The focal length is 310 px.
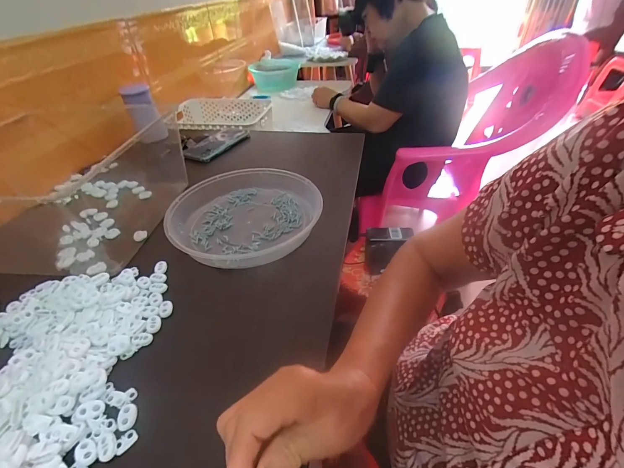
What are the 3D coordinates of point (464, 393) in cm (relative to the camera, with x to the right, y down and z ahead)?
(13.1, 13.6, 26.7)

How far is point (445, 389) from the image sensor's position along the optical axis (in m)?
0.313

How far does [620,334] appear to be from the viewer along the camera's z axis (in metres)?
0.159

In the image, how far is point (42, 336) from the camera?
35.0 centimetres

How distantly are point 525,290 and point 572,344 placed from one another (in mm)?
43

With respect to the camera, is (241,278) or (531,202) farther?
(241,278)

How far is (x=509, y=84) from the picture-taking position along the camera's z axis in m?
1.143

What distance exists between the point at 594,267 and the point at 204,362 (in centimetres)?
39.0

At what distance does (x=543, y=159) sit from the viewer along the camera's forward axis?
0.746 feet

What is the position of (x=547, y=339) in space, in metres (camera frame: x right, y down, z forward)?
(0.165, 0.074, 0.218)

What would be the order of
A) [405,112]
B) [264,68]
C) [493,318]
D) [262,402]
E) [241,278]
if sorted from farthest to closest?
[264,68], [405,112], [241,278], [493,318], [262,402]

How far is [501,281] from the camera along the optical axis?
0.810ft

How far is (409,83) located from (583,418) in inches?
41.49

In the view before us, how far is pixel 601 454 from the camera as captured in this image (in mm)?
172

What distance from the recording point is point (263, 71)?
4.927 ft

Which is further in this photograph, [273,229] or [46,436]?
[273,229]

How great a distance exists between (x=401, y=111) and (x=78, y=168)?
3.035 feet

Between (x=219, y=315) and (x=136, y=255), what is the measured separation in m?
0.169

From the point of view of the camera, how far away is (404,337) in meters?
0.295

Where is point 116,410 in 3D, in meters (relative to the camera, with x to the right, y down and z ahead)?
(-0.182, 0.165, 0.291)

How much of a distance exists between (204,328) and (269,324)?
0.082m

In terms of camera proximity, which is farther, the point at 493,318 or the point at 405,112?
the point at 405,112

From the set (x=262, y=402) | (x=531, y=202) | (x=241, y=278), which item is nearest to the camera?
(x=262, y=402)
